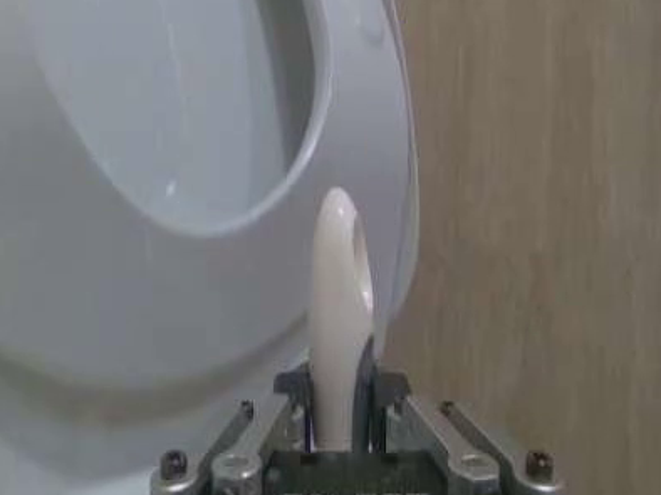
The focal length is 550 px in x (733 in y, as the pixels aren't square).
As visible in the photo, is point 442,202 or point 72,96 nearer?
point 72,96

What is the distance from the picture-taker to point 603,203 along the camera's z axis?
1.959 ft

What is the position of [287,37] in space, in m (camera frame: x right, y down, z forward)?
(-0.034, -0.120, 0.408)

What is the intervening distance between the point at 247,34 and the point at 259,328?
0.169 m

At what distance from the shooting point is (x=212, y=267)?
1.024 feet

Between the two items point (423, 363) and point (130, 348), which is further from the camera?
point (423, 363)

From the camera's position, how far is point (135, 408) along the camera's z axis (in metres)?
0.321

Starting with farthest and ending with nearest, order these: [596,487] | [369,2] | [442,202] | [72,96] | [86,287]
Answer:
[442,202] > [596,487] > [369,2] > [72,96] > [86,287]

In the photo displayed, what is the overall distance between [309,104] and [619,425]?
1.397 feet

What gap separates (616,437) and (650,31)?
1.058ft

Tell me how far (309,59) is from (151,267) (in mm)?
171

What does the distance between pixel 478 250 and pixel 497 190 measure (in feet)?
0.201

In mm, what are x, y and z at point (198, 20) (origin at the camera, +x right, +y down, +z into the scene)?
(-95, -121, 381)

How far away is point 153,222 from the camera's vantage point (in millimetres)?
278

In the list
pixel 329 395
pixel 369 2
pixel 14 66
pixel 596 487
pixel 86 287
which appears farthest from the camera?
pixel 596 487

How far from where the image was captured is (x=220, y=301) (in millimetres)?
325

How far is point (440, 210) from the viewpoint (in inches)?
28.82

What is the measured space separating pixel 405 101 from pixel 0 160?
0.284 meters

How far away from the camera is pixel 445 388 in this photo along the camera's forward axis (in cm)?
71.4

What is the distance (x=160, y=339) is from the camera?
30.4 centimetres

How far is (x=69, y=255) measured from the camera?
0.837 ft

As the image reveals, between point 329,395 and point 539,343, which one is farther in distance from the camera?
point 539,343

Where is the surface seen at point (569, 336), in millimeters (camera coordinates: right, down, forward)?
(266, 74, 614)
